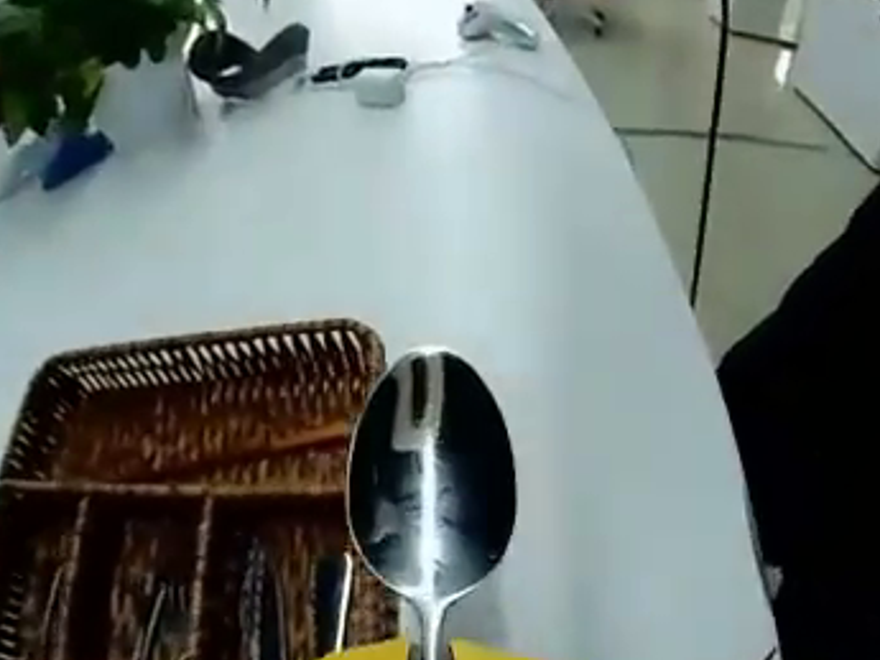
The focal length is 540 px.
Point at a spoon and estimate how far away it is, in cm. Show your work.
Position in the image: (432, 452)
Opposite edges: (350, 528), (511, 528)
Size in pixels = 511 - 350 = 161 px
True size ≈ 3.8 cm
Depth = focal length × true size / size in pixels = 540 × 3.8 / 161 = 12.7 cm
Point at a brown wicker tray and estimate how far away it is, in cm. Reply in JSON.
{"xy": [103, 574], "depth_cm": 25.1}
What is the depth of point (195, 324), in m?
0.372
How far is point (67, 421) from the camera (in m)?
0.322
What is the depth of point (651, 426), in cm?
29.3
